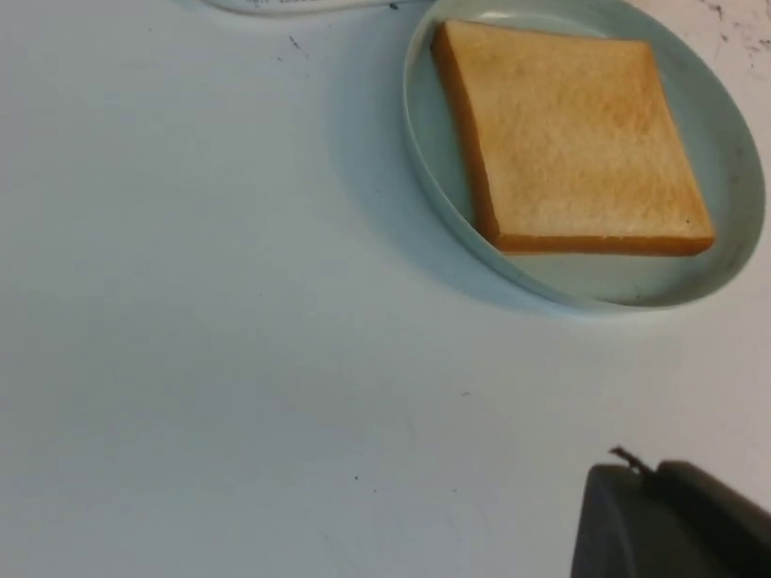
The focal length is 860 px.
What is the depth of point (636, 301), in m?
0.368
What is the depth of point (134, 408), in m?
0.293
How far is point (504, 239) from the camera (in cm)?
34.9
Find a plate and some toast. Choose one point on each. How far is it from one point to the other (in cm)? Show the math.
Plate: pixel (524, 1), depth ≈ 42.1 cm
Toast: pixel (575, 158), depth ≈ 37.4 cm
Gap in the image plane ≈ 8.5 cm
Depth gap = 42.1 - 37.4 = 4.7 cm
Distance = sqrt(gap in the image plane^2 + depth gap^2) = sqrt(8.5^2 + 4.7^2) = 9.7 cm
